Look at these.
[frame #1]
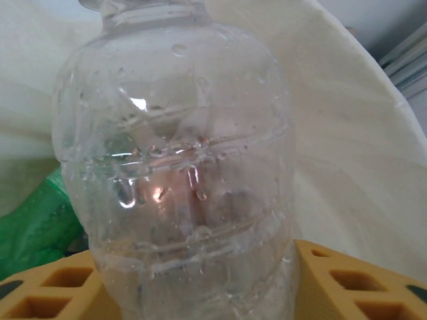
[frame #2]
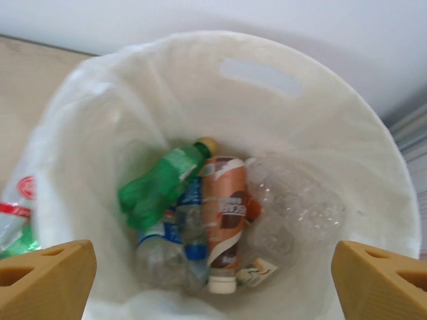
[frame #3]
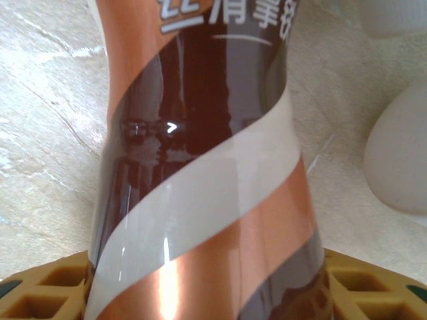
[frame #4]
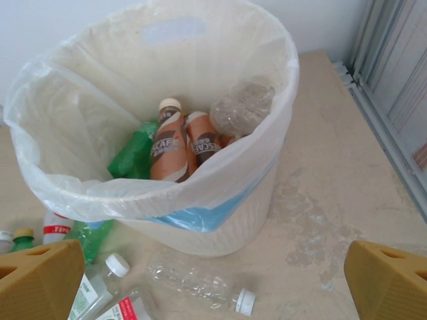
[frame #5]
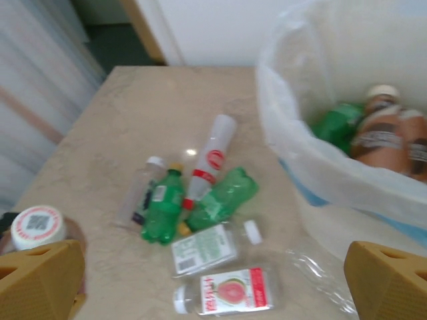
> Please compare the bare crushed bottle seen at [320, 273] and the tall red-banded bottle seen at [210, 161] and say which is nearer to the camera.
The bare crushed bottle
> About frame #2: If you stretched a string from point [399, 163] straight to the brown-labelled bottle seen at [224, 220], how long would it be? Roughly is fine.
Approximately 19 centimeters
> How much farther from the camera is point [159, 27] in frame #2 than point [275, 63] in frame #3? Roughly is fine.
44 centimeters
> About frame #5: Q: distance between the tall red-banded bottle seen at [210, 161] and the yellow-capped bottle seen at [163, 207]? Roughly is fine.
Approximately 12 centimeters
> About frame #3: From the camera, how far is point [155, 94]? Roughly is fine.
Approximately 6 centimeters
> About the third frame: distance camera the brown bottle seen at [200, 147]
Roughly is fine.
Approximately 5 centimeters
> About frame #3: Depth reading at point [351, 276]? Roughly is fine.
Approximately 7 centimeters
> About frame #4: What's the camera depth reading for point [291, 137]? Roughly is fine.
Approximately 53 centimeters
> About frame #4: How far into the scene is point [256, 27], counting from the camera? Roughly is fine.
Approximately 28 centimeters
